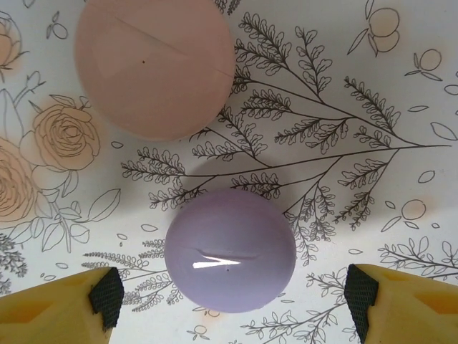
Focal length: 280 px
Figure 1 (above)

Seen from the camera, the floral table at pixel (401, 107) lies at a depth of 0.10 meters.
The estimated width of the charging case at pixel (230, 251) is 0.05 meters.
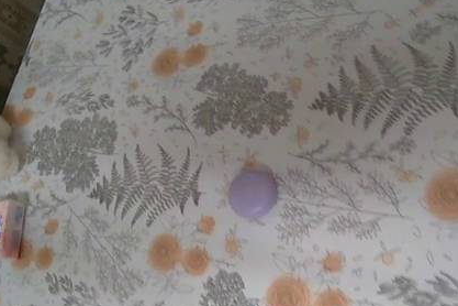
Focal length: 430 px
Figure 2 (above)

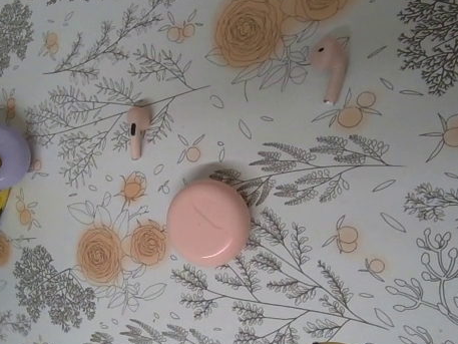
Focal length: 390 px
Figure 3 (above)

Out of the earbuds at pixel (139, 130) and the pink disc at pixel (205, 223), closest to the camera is the pink disc.
